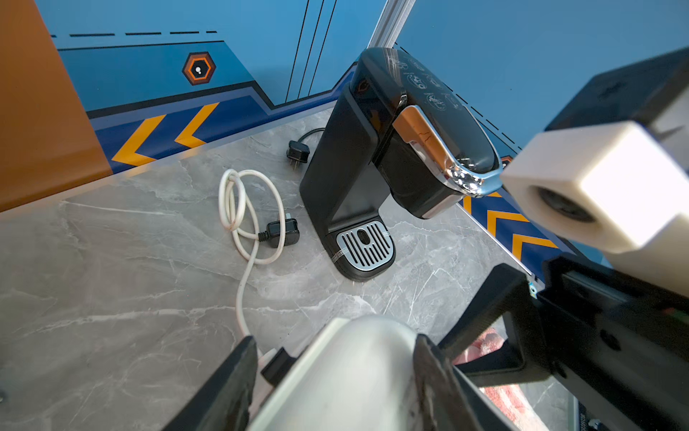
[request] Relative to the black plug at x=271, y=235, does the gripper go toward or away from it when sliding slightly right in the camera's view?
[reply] away from
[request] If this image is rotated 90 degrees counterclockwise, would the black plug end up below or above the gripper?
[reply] below
